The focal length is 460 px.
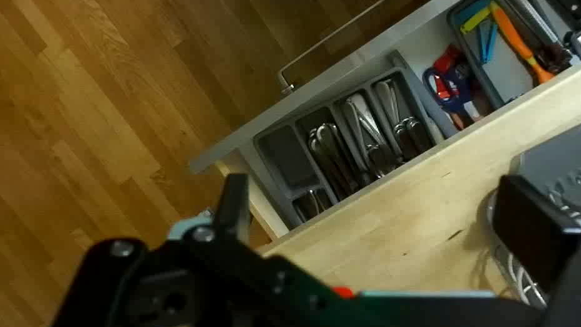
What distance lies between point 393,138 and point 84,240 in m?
1.396

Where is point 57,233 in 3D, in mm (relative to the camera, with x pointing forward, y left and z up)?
(1712, 866, -262)

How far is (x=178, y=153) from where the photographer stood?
5.139 feet

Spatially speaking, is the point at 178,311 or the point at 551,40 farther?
the point at 551,40

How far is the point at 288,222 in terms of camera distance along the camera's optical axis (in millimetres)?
774

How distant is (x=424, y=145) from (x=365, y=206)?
192 mm

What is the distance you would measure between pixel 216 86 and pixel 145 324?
141.6 cm

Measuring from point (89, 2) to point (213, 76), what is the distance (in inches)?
18.15

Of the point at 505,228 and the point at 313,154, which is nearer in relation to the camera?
the point at 505,228

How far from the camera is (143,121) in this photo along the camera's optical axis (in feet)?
5.077

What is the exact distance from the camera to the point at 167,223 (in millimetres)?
1649

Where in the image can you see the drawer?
(342, 76)

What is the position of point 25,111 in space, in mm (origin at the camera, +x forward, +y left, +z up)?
(1582, 925, 183)

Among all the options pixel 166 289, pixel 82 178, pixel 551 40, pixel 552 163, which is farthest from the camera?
pixel 82 178

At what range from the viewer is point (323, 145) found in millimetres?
725

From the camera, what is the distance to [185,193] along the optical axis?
1608 millimetres

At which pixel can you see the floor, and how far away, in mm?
(36, 101), 1568 mm

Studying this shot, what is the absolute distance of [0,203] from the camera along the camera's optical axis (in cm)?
170.3

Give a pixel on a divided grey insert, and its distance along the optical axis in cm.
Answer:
(287, 155), 73.6 cm

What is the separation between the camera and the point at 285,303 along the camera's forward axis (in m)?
0.086
